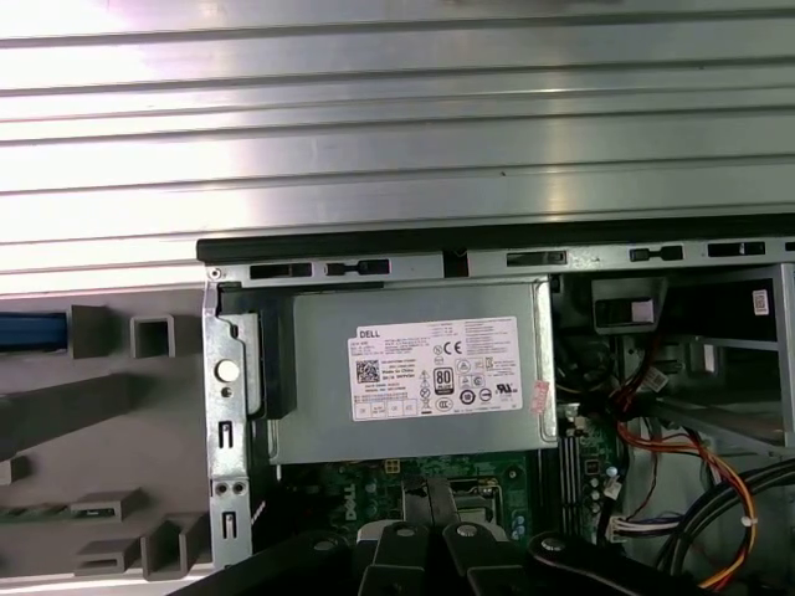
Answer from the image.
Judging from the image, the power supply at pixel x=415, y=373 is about 11.5 centimeters long.
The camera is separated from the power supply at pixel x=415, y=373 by 22.2 centimeters.
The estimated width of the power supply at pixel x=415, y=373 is 7.5 centimeters.
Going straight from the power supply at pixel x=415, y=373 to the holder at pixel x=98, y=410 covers 24.1 centimeters.
